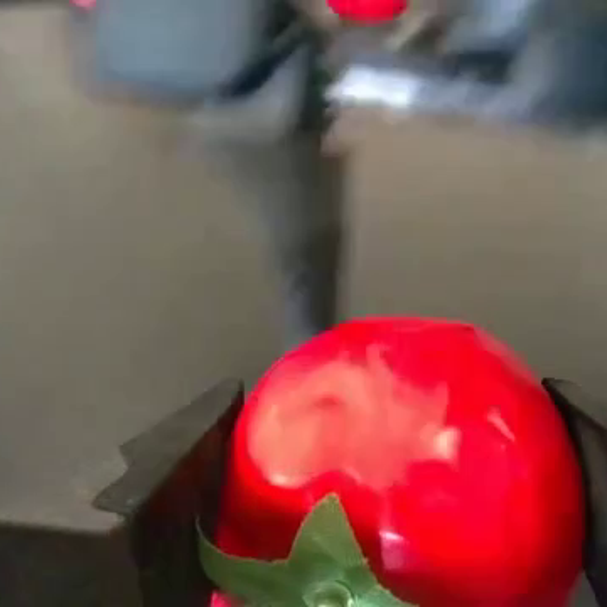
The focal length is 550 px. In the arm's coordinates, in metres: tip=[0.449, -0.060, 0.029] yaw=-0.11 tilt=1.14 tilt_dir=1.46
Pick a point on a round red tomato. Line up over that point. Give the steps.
Round red tomato: at (398, 464)
Spot straight below the gripper: (394, 404)
Gap right in the picture ~ -0.003 m
Gap up in the picture ~ -0.027 m
Picture right, in the arm's axes = (cos(yaw), sin(yaw)) = (cos(-0.11), sin(-0.11)) = (0.994, -0.110)
Picture up, in the arm's axes = (-sin(yaw), cos(yaw)) = (0.110, 0.994)
Move = gap right * picture right + gap up * picture up = -0.003 * (0.994, -0.110) + (-0.027) * (0.110, 0.994) = (-0.006, -0.027) m
Target = tip + move = (0.449, -0.060) + (-0.006, -0.027) = (0.443, -0.087) m
Distance to move = sqrt((-0.006)**2 + (-0.027)**2) = 0.028 m
Already lined up (within 0.02 m)? 0.028 >= 0.02, so no
